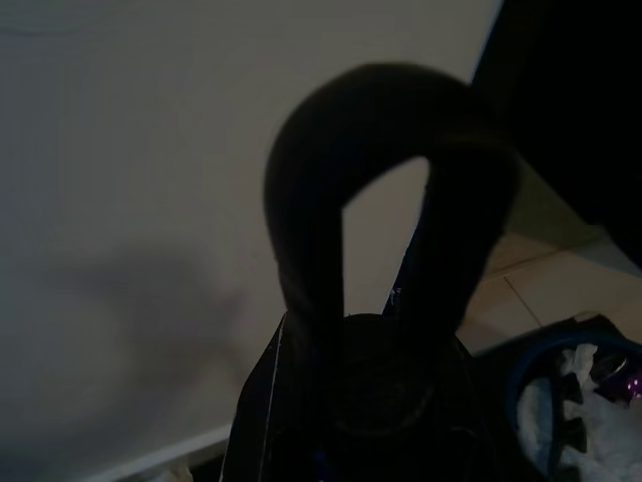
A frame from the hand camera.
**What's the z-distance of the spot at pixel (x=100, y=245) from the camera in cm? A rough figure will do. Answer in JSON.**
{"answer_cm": 29}

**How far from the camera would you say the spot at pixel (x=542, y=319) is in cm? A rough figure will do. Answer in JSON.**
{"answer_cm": 82}

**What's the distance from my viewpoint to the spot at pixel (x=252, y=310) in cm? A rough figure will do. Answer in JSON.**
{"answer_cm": 41}

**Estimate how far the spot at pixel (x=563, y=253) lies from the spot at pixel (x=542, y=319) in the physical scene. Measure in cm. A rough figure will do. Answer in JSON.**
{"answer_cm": 20}

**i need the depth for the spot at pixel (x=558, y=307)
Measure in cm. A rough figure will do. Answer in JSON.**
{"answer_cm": 84}

